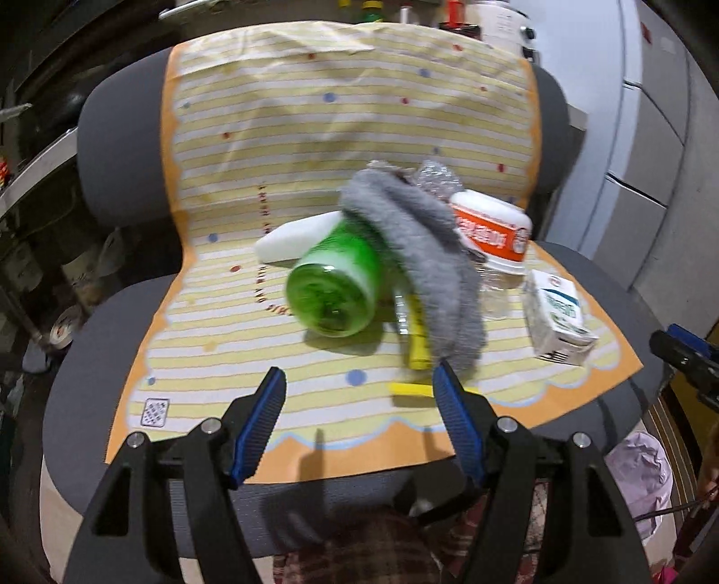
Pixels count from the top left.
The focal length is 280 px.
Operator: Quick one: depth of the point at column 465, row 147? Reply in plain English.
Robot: About 34.3 centimetres from the camera.
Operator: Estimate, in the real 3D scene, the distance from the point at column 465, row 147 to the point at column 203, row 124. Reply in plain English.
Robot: 37.2 centimetres
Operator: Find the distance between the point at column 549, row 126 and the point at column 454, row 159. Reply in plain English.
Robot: Approximately 22.7 centimetres.
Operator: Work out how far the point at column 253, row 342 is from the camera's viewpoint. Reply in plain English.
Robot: It's about 24.7 centimetres away.
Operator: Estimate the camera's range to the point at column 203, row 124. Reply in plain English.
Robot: About 26.8 centimetres from the camera.
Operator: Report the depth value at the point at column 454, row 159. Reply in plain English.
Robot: Approximately 35.1 centimetres.
